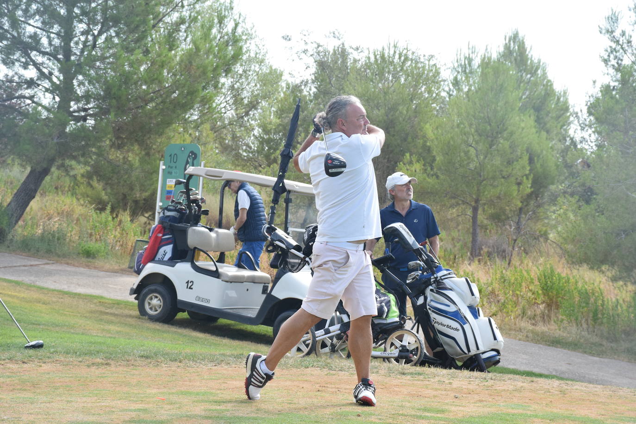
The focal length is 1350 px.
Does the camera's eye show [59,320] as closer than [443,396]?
No

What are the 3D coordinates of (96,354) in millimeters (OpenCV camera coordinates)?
(-1841, 1189, 11266)

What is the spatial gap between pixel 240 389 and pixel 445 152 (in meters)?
31.8

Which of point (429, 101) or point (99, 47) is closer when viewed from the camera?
point (99, 47)

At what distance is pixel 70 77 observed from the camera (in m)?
30.6

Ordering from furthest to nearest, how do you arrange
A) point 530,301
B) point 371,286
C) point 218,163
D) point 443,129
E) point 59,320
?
point 218,163 → point 443,129 → point 530,301 → point 59,320 → point 371,286

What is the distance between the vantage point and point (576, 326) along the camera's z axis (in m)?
20.6

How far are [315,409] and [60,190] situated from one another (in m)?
37.8

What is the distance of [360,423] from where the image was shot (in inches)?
249

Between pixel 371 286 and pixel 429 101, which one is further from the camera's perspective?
pixel 429 101

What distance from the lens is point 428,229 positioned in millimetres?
14219

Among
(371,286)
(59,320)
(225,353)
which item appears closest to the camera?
(371,286)

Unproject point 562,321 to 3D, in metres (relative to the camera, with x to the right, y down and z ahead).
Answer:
(3.82, 1.70, 21.14)

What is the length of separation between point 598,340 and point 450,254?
13087mm

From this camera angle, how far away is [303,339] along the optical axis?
43.4 feet

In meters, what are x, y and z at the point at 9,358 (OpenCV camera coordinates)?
(-2.38, 1.13, 10.44)

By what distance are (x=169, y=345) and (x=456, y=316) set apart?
2929 millimetres

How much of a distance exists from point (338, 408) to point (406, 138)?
124ft

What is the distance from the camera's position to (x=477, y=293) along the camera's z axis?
12984 mm

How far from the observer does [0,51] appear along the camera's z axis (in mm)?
30187

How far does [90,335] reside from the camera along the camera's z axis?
540 inches

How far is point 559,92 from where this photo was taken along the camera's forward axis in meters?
54.3

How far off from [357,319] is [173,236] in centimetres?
1010
